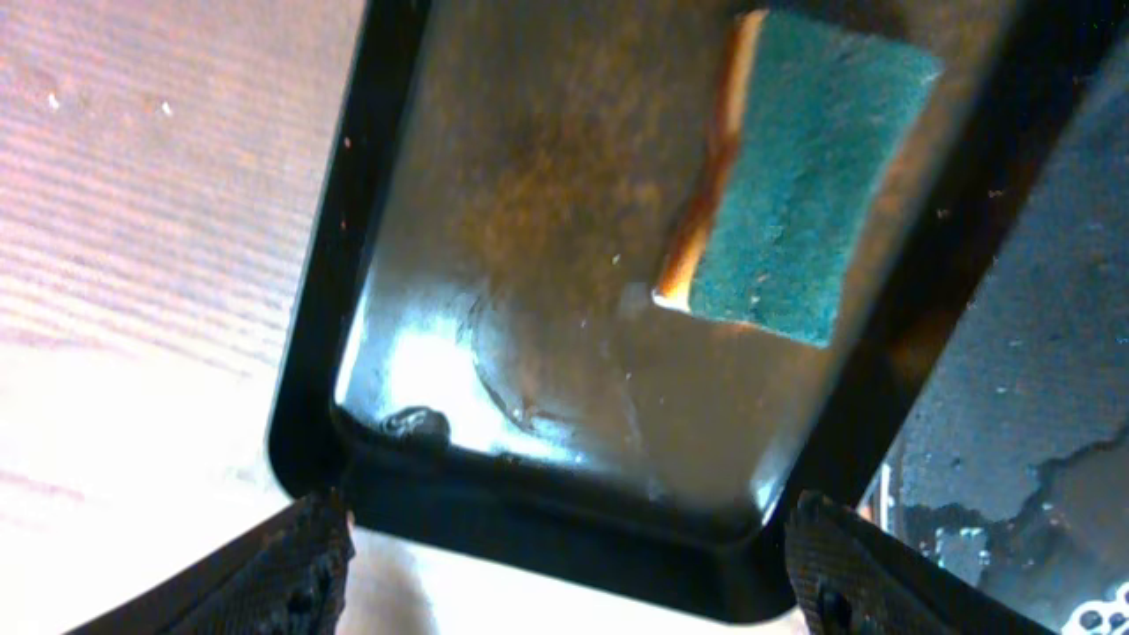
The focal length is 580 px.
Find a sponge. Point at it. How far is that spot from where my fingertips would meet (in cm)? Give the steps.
Where the fingertips would meet: pixel (562, 522), depth ≈ 9.5 cm
Sponge: pixel (824, 87), depth ≈ 16.2 cm
Ahead = object depth - fingertip depth = 16.2 - 9.5 = 6.7 cm
Right of the fingertips ≈ 7.4 cm
Down from the fingertips ≈ -10.0 cm
Straight-line distance = √(ahead² + right² + down²) = √(6.7² + 7.4² + (-10.0)²) = 14.1 cm
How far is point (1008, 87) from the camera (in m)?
0.18
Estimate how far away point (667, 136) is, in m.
0.19
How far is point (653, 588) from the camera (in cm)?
20.5
